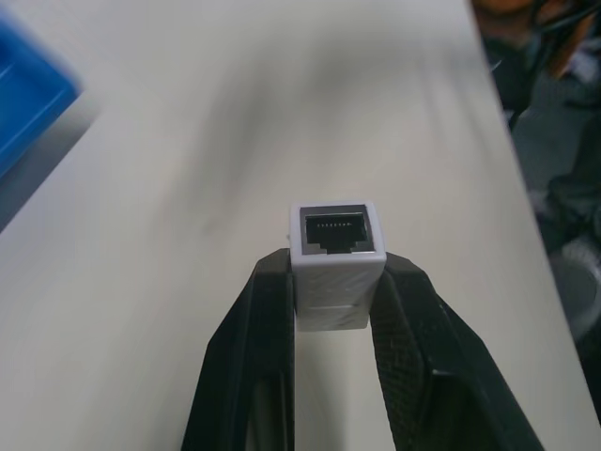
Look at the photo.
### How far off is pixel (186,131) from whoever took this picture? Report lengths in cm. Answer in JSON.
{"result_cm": 19.7}

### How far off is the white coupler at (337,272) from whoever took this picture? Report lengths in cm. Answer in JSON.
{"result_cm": 8.2}

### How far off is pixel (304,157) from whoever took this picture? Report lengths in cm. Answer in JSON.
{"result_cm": 19.6}

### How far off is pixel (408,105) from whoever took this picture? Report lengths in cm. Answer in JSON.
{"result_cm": 23.4}

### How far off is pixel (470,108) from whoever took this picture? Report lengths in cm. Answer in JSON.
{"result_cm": 24.2}

